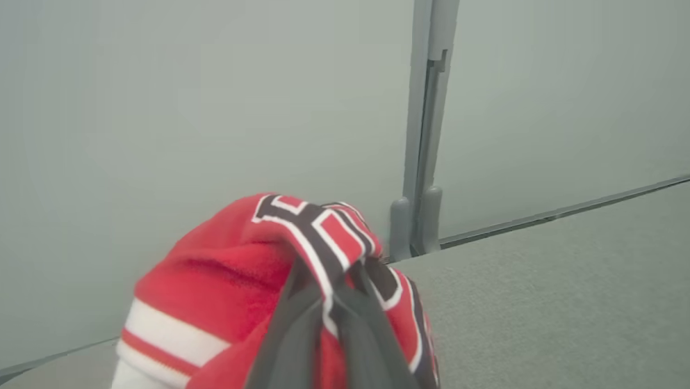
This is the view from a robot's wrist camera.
viewer distance to the back wall located at [97, 94] (inches): 15.9
additional distance point [520, 83] beyond point [280, 131] (inches): 4.2
proximity winner point [460, 65] vs point [185, 35]: point [185, 35]
